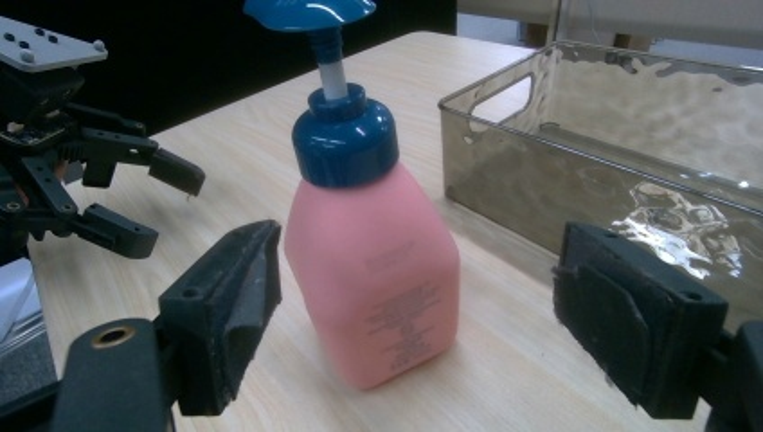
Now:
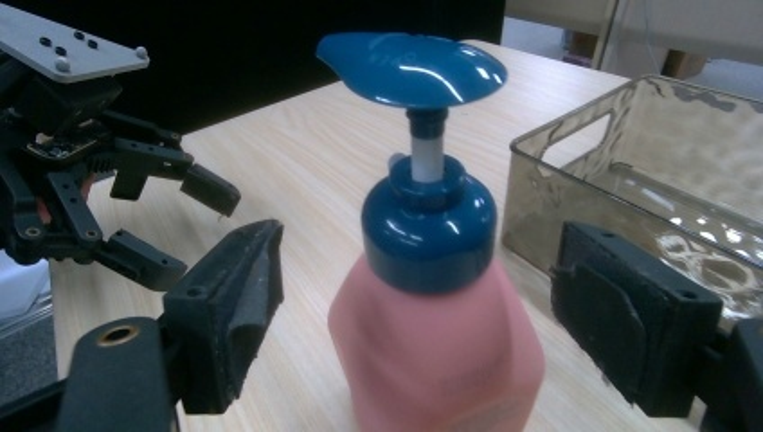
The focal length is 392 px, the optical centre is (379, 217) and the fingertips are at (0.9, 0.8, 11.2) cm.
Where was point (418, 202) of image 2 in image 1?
[332, 116]
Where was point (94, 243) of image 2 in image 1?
[70, 216]
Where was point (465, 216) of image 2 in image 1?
[368, 124]
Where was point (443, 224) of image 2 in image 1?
[353, 129]
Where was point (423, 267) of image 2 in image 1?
[341, 163]
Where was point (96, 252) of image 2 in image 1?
[73, 224]
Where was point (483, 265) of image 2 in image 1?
[388, 163]
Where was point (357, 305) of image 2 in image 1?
[301, 216]
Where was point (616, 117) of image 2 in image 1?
[537, 80]
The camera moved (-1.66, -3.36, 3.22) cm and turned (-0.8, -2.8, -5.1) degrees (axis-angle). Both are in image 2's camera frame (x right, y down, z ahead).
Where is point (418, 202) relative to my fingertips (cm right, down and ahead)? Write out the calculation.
Same point in image 1: (332, 116)
Lens distortion: small
With the camera's turn undone = (332, 116) rotated by (0.8, 2.8, 5.1) degrees = (361, 108)
Parallax in y = 108 - 202 = -94 px
Pixels from centre = 108 - 217 = -109 px
Depth = (focal length * move down - pixels from centre * move ahead) / parallax = (392 * (-3.36) - (-109) * 3.22) / (-94) = (-1317.12 - (-350.98)) / (-94) = -966.14 / (-94) = 10.3 cm
Right of the camera = (x - centre x) * depth / focal length = (418 - 379) * 10.3 / 392 = 1.0 cm
Down from the camera = (y - centre y) * depth / focal length = (202 - 217) * 10.3 / 392 = -0.4 cm
From the fingertips = (right, down, depth) - fingertips = (1.0, -0.4, 10.3) - (0.9, 0.8, 11.2) = (0.1, -1.2, -0.9) cm
Would closing now pinch that exact spot? maybe
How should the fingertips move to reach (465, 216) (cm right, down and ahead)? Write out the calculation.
Same point in image 1: (368, 124)
Lens distortion: small
With the camera's turn undone = (368, 124) rotated by (0.8, 2.8, 5.1) degrees = (396, 118)
Parallax in y = 118 - 216 = -98 px
Pixels from centre = 118 - 217 = -99 px
Depth = (focal length * move down - pixels from centre * move ahead) / parallax = (392 * (-3.36) - (-99) * 3.22) / (-98) = (-1317.12 - (-318.78)) / (-98) = -998.34 / (-98) = 10.2 cm
Right of the camera = (x - centre x) * depth / focal length = (465 - 379) * 10.2 / 392 = 2.2 cm
Down from the camera = (y - centre y) * depth / focal length = (216 - 217) * 10.2 / 392 = 0.0 cm
From the fingertips = (right, down, depth) - fingertips = (2.2, 0.0, 10.2) - (0.9, 0.8, 11.2) = (1.3, -0.8, -1.0) cm
Would closing now pinch that exact spot? maybe
